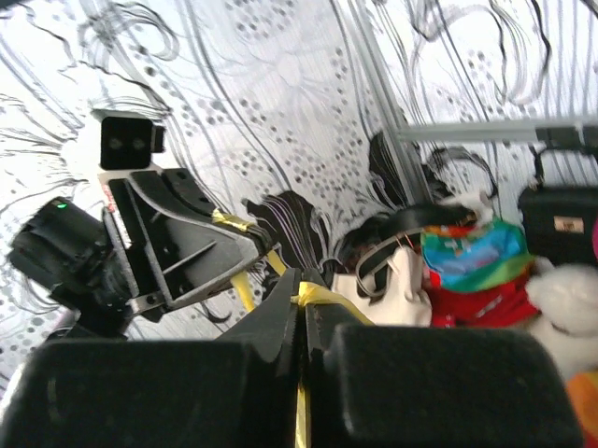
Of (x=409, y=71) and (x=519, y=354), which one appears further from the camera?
(x=409, y=71)

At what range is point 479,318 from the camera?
0.67 metres

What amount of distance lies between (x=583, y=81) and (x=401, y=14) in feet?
1.15

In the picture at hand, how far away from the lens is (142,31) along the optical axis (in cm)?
65.0

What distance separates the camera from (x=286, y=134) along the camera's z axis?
31.77 inches

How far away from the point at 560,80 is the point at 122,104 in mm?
718

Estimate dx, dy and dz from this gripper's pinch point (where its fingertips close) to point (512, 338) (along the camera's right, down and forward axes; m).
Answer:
(0.021, -0.008, -0.114)

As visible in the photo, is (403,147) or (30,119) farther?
(403,147)

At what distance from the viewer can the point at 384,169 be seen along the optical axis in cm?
93.6

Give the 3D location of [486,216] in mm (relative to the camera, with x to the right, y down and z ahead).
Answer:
(406, -29, 789)

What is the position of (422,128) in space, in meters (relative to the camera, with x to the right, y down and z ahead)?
(0.275, -0.227, 0.814)

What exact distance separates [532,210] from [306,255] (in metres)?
0.49

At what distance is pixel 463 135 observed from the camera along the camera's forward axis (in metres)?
0.73

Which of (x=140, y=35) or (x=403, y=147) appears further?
(x=403, y=147)

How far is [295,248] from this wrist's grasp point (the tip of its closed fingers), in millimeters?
737

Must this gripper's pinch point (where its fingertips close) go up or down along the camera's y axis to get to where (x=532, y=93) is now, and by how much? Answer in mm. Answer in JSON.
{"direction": "up", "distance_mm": 232}

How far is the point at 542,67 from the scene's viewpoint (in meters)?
0.53

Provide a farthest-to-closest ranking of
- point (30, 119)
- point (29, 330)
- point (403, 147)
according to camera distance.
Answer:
point (403, 147) > point (29, 330) > point (30, 119)

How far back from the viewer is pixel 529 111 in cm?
58.5

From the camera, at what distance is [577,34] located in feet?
1.53

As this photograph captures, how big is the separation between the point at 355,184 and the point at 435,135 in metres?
0.22

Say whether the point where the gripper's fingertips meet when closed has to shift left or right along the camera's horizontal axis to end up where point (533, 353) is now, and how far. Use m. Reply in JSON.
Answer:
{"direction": "right", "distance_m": 0.022}

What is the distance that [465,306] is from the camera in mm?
696

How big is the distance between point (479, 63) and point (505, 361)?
2.326ft

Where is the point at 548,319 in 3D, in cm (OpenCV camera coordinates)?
(42.9, 15.6, 62.0)

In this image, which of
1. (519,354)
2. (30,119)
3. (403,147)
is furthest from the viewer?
(403,147)

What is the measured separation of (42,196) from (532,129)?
0.85 m
